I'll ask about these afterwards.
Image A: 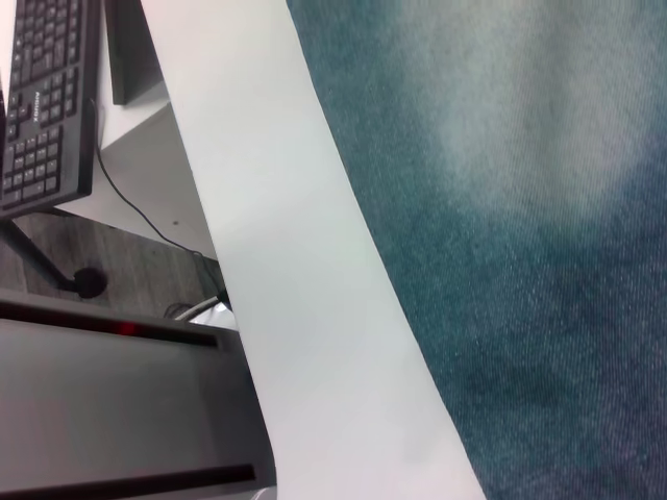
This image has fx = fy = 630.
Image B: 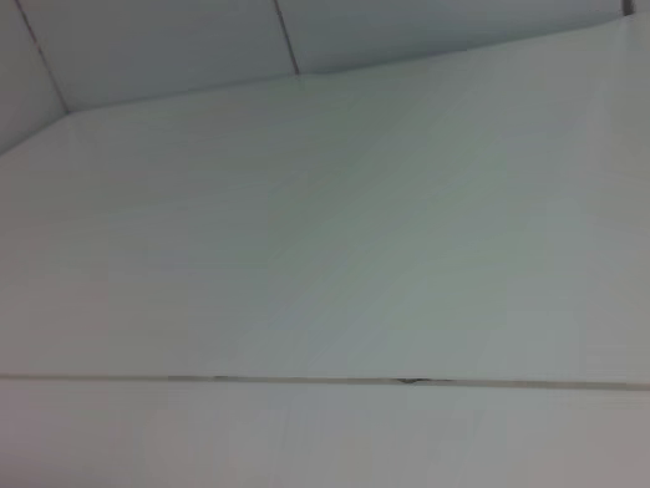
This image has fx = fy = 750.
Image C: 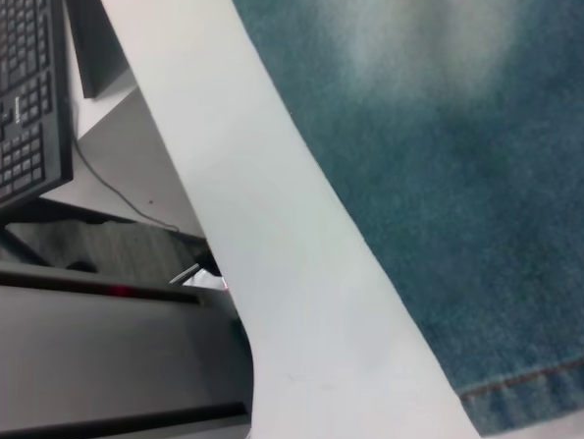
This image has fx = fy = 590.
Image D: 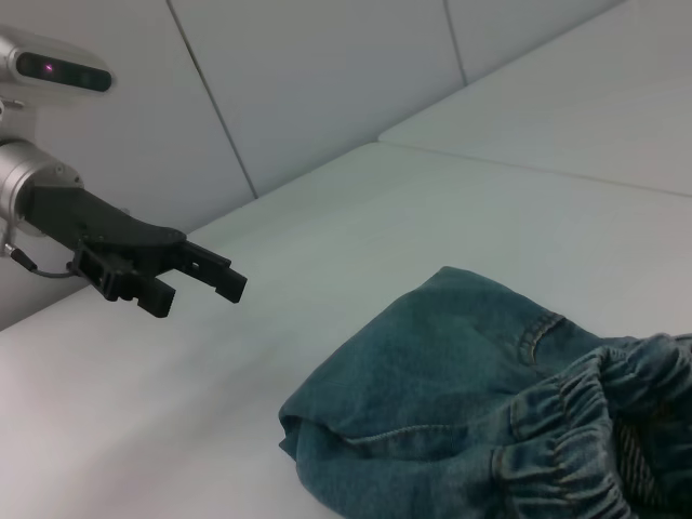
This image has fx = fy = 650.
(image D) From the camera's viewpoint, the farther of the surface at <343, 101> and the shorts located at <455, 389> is the surface at <343, 101>.
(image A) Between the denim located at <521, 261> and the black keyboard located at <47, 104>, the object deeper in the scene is the black keyboard.
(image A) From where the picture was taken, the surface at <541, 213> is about 220 mm away.
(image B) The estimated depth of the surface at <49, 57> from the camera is 1115 mm.
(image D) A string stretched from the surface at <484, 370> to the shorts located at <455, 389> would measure 24 mm.
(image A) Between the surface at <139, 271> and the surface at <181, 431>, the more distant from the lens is the surface at <139, 271>.
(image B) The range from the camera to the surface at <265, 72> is 1034 mm.
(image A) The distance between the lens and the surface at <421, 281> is 237 mm.
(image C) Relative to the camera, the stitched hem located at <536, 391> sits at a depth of 207 mm.
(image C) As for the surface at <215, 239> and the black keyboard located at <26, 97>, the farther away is the black keyboard located at <26, 97>.
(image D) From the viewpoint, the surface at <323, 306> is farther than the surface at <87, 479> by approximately 114 mm.
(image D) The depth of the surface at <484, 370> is 425 mm.
